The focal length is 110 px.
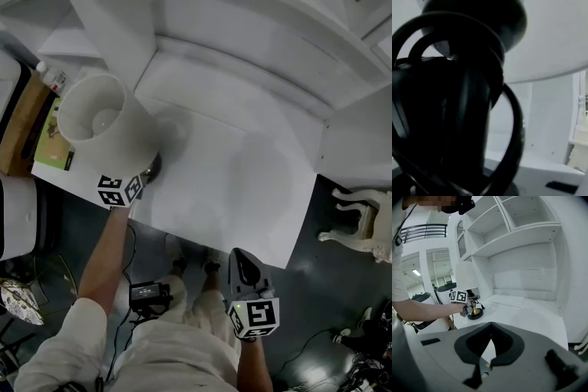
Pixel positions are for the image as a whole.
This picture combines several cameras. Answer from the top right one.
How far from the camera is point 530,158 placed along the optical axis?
1.678 ft

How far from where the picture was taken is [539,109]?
659 millimetres

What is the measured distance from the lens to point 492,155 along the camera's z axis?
466 mm

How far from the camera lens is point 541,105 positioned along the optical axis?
0.653m

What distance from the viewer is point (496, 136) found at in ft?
1.837

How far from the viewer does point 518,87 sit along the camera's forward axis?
669 mm

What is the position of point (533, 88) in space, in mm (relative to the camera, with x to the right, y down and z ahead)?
(263, -53, 708)

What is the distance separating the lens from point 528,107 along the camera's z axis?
2.316 ft

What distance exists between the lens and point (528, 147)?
653mm
